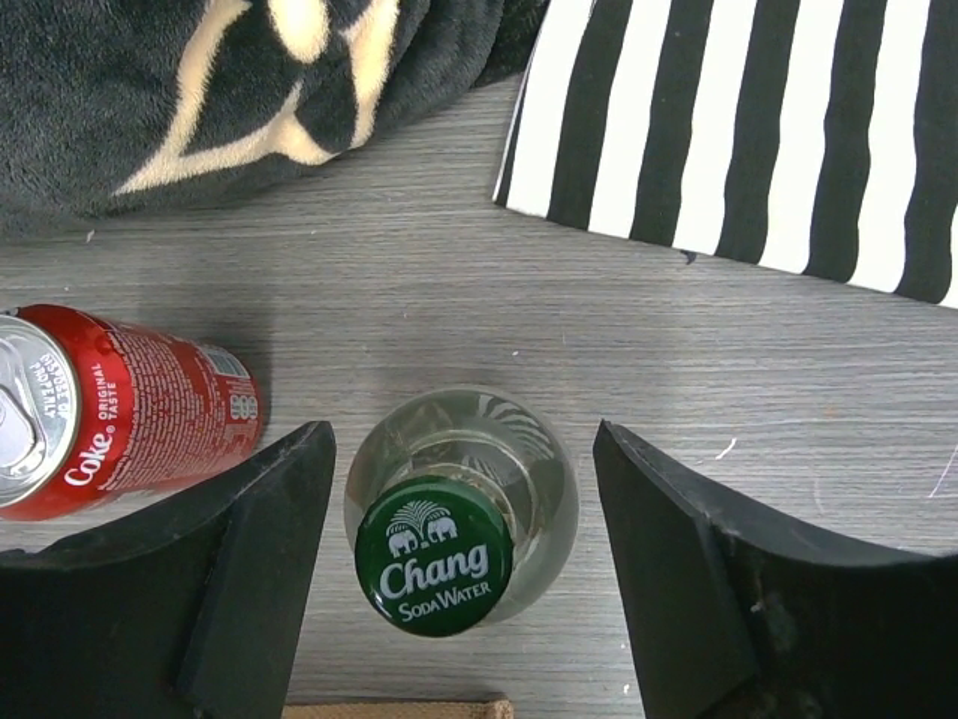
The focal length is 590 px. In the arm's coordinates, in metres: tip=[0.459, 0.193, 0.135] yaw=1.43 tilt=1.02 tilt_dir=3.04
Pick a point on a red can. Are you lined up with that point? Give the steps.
Red can: at (114, 408)
Going straight down, the gripper lands at: (462, 436)
Error right in the picture ≈ -0.101 m
Error up in the picture ≈ 0.008 m
Picture right, in the arm's axes = (cos(yaw), sin(yaw)) = (cos(1.43), sin(1.43)) = (0.140, 0.990)
Picture up, in the arm's axes = (-sin(yaw), cos(yaw)) = (-0.990, 0.140)
Move = error right × picture right + error up × picture up = -0.101 × (0.140, 0.990) + 0.008 × (-0.990, 0.140) = (-0.022, -0.099) m
Target = tip + move = (0.459, 0.193) + (-0.022, -0.099) = (0.437, 0.094) m
Distance to move = √((-0.022)² + (-0.099)²) = 0.101 m
Lined up (within 0.02 m)? 0.101 ≥ 0.02, so no
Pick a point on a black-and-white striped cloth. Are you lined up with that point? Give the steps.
Black-and-white striped cloth: at (770, 134)
Going straight down, the gripper lands at: (462, 436)
Error right in the picture ≈ 0.128 m
Error up in the picture ≈ 0.134 m
Picture right, in the arm's axes = (cos(yaw), sin(yaw)) = (cos(1.43), sin(1.43)) = (0.140, 0.990)
Picture up, in the arm's axes = (-sin(yaw), cos(yaw)) = (-0.990, 0.140)
Move = error right × picture right + error up × picture up = 0.128 × (0.140, 0.990) + 0.134 × (-0.990, 0.140) = (-0.115, 0.145) m
Target = tip + move = (0.459, 0.193) + (-0.115, 0.145) = (0.344, 0.338) m
Distance to move = √((-0.115)² + 0.145²) = 0.185 m
Lined up (within 0.02 m)? 0.185 ≥ 0.02, so no
